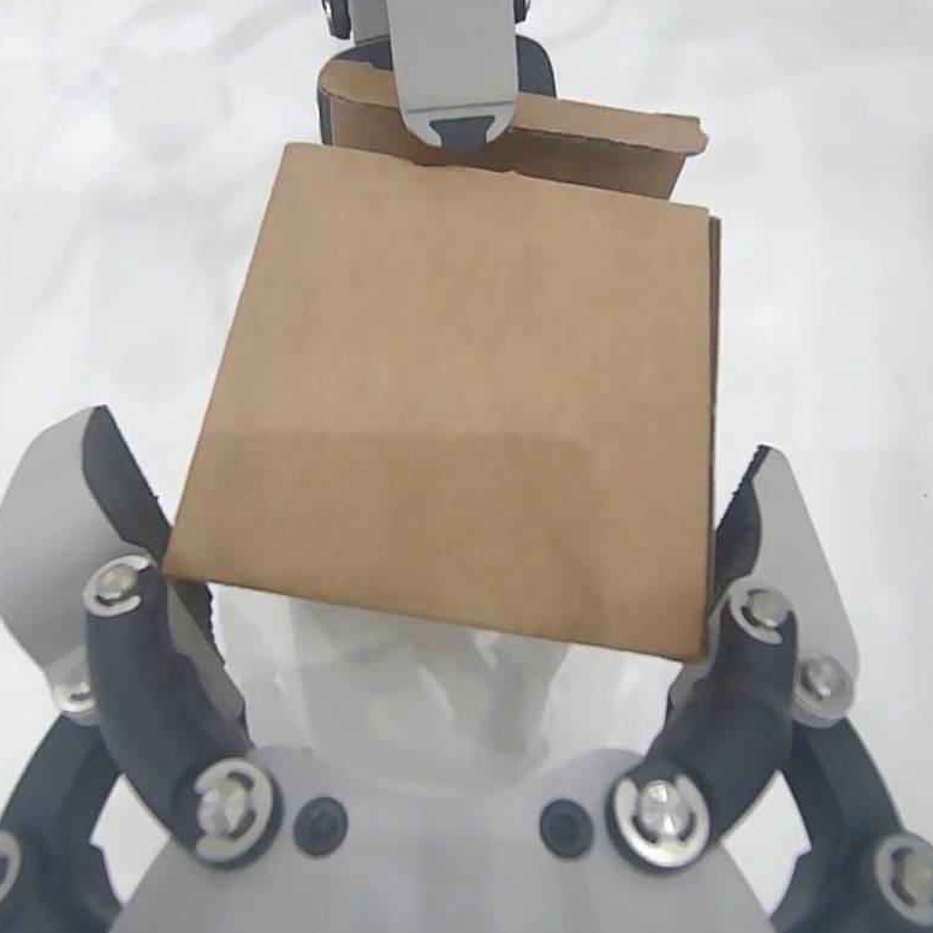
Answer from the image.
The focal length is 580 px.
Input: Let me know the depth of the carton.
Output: The camera is separated from the carton by 9.4 cm.
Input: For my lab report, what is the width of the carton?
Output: From the image, the width of the carton is estimated at 8.2 cm.
